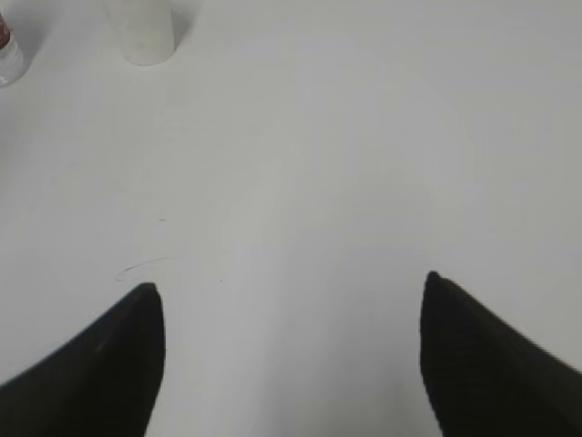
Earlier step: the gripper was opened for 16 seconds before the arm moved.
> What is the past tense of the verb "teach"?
Taught
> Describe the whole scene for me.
A mostly empty pale surface fills the view, with a few small dark marks on it. Two objects are partly visible near the top left, one white and one with some red. Two dark gripper fingers reach in from the bottom corners.
> what's the real distance the cup at x=141, y=23 to the thin scuff at x=143, y=264
It comes to 9.2 inches.
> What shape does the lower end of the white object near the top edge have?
Its lower end is rounded.
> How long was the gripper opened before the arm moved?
It was opened for 16 seconds.
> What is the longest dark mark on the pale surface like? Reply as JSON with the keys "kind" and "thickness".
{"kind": "line", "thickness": "thin"}
> How much more depth does the cup at x=141, y=23 have than the thin scuff at x=143, y=264?
I'd say 3.7 inches.
> Pixel x=305, y=346 from pixel x=85, y=70, distance?
Close to 13.4 inches.
> I want to know how far pixel x=85, y=70 is from the camera.
Maybe 18.8 inches.
